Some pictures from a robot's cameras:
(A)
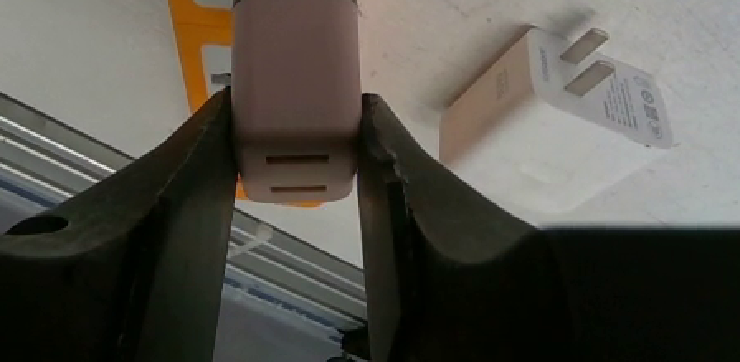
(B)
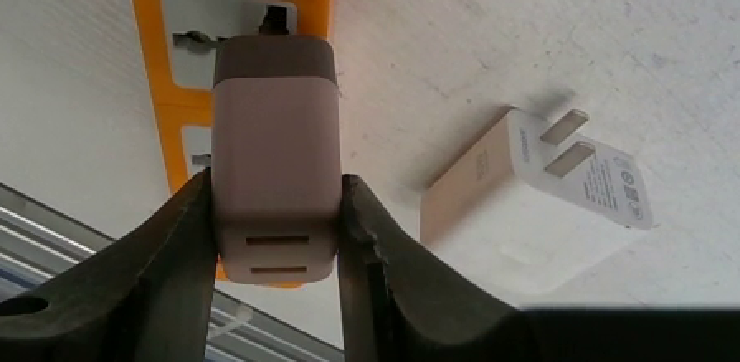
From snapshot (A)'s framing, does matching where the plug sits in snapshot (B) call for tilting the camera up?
yes
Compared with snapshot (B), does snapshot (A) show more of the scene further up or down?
down
